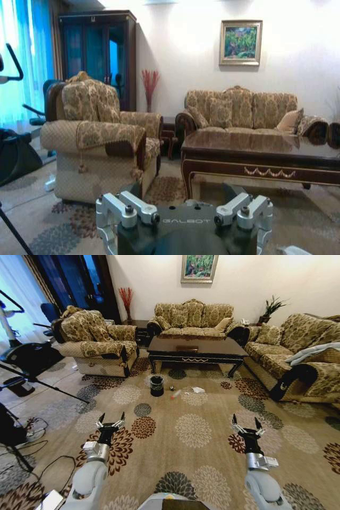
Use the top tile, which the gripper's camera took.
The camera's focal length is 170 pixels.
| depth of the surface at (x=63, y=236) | 1.401 m |
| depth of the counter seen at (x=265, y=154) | 1.588 m |
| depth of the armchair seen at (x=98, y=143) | 1.496 m |
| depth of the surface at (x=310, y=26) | 3.219 m |
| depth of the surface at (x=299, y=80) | 3.330 m |
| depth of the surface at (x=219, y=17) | 3.450 m |
